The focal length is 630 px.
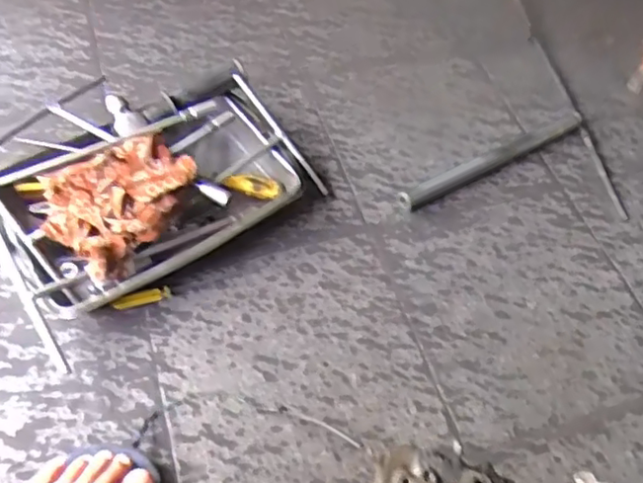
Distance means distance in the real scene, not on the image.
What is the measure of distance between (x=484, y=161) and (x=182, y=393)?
0.518m

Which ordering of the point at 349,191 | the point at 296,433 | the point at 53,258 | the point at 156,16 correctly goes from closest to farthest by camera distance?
the point at 296,433 < the point at 53,258 < the point at 349,191 < the point at 156,16

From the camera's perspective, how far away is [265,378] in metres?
0.708

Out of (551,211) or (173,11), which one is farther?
(173,11)

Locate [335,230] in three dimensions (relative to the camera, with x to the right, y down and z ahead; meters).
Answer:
(0.018, -0.014, 0.819)

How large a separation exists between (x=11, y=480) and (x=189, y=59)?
636mm

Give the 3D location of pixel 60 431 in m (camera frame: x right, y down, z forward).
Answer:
(-0.268, 0.195, 0.651)

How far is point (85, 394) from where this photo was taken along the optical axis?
67.5 centimetres

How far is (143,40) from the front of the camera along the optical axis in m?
0.982

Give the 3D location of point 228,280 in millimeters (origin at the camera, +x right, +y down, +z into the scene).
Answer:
(-112, 46, 761)

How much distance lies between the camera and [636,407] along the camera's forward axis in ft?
2.358

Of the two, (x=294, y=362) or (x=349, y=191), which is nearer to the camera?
(x=294, y=362)

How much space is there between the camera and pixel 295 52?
38.87 inches

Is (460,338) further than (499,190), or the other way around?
(499,190)

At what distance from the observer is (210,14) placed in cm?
101.6

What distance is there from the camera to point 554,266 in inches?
32.37

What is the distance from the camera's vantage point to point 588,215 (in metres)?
0.873

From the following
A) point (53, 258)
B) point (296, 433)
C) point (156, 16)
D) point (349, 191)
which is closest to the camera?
point (296, 433)

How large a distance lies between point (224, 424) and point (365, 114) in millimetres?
507

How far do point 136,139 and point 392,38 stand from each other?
0.485 metres

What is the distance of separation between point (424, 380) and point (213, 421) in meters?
0.239

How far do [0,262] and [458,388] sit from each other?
0.559 meters

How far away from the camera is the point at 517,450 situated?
0.686 metres
